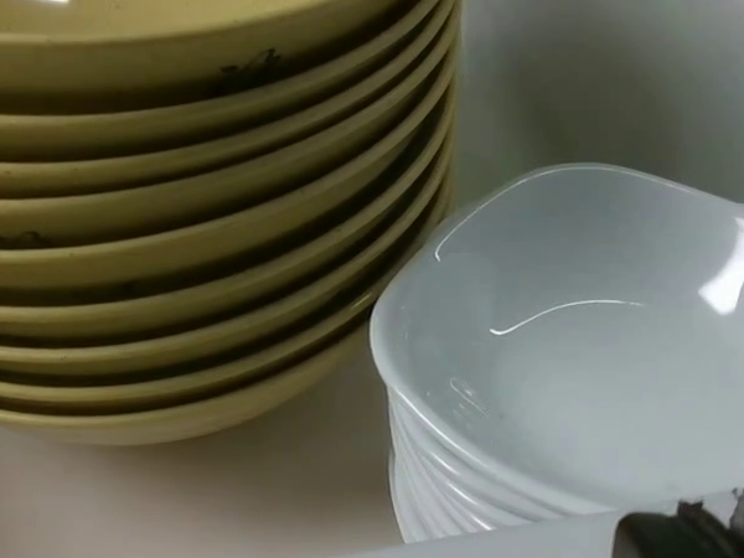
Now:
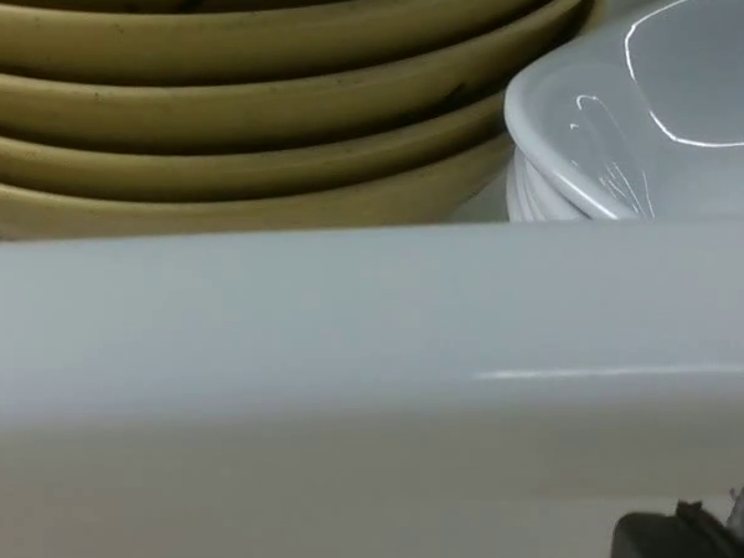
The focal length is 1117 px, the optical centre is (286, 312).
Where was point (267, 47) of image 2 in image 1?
[183, 314]
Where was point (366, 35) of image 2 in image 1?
[257, 289]
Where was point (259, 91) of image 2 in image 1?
[182, 344]
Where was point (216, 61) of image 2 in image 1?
[145, 328]
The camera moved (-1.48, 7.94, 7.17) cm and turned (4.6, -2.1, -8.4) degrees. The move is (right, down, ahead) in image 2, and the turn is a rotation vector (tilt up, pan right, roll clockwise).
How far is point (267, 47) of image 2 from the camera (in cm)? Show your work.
Same point in image 1: (183, 314)
Lens distortion: small
Corrected for the turn = (183, 314) rotated by (-4.6, 2.1, 8.4) degrees = (218, 391)
Disparity in y = 391 - 47 = 344 px
Pixels from centre = 391 - 312 = 79 px
Depth = (focal length × move down - pixels from centre × move ahead) / disparity = (1117 × 7.94 - 79 × 7.17) / 344 = (8868.98 - 566.43) / 344 = 8302.55 / 344 = 24.1 cm
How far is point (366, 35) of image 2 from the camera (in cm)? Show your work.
Same point in image 1: (257, 289)
Lens distortion: small
Corrected for the turn = (257, 289) rotated by (-4.6, 2.1, 8.4) degrees = (295, 377)
Disparity in y = 377 - 35 = 342 px
Pixels from centre = 377 - 312 = 65 px
Depth = (focal length × move down - pixels from centre × move ahead) / disparity = (1117 × 7.94 - 65 × 7.17) / 342 = (8868.98 - 466.05) / 342 = 8402.93 / 342 = 24.6 cm
